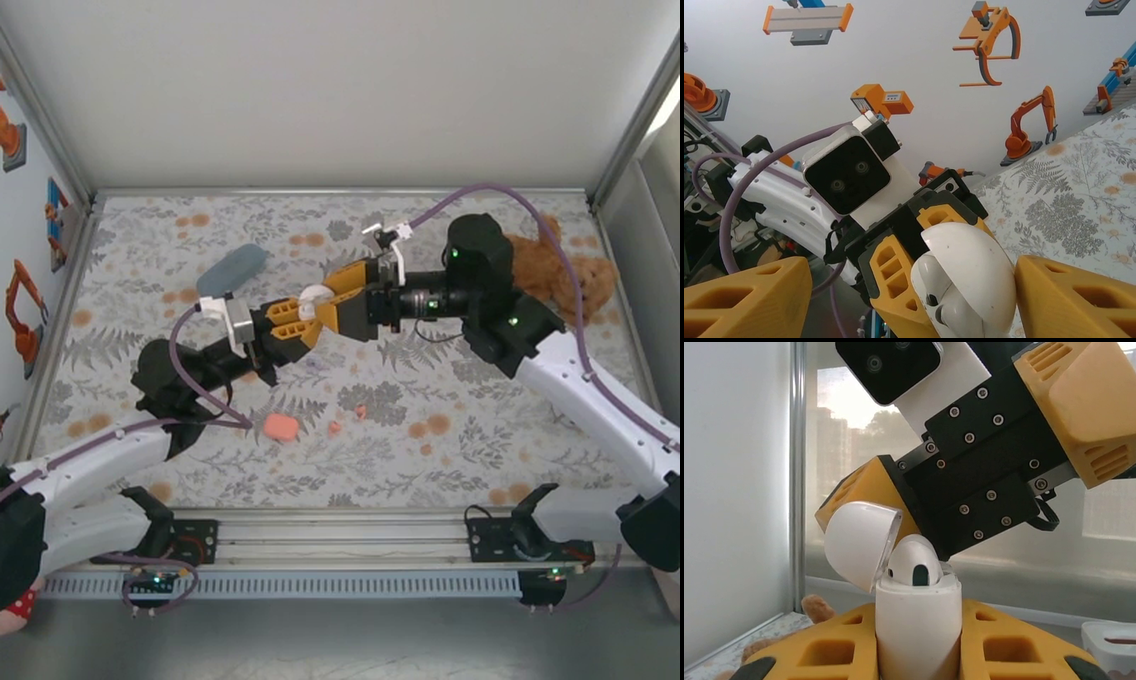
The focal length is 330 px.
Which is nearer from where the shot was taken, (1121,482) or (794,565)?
(1121,482)

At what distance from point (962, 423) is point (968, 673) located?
0.120 metres

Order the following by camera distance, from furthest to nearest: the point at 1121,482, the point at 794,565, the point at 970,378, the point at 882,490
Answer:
the point at 794,565 → the point at 1121,482 → the point at 970,378 → the point at 882,490

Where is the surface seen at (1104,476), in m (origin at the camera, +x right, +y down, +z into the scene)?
(0.065, -0.012, 0.107)

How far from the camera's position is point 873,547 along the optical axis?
87 millimetres

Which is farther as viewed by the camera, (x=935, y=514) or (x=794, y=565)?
(x=794, y=565)

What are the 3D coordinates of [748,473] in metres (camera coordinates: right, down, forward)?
(-0.383, -0.090, 0.768)

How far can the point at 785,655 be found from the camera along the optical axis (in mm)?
72

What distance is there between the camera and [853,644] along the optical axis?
78mm

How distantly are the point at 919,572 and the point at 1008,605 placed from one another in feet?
2.554

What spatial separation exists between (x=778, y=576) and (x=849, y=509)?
34.93 inches

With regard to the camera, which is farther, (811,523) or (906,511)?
(811,523)

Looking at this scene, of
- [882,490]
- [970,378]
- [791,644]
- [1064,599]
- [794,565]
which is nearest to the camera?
[791,644]

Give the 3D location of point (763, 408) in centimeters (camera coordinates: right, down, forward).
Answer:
(-35.9, -25.2, 78.7)

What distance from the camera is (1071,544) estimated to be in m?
0.733

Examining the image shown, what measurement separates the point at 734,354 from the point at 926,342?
724 mm

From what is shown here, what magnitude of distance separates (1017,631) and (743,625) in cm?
87.4

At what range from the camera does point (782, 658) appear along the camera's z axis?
2.77 inches

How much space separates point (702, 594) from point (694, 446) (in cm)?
31.0

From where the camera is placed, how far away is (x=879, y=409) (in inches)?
32.59

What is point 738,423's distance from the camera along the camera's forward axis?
72.5cm

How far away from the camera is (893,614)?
76mm

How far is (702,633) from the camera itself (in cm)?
69.9
